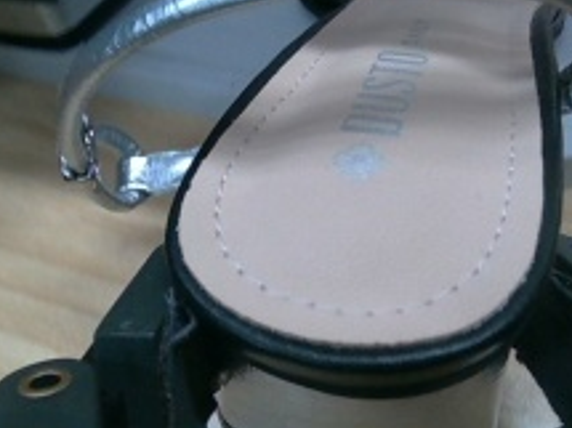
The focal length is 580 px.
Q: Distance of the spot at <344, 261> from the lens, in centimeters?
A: 7.3 cm.
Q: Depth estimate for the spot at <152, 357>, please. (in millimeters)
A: 65 mm.
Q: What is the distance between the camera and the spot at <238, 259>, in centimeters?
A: 7.7 cm.
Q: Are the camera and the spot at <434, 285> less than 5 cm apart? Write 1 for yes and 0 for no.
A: 0
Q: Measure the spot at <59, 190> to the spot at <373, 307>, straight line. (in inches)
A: 5.1 in.
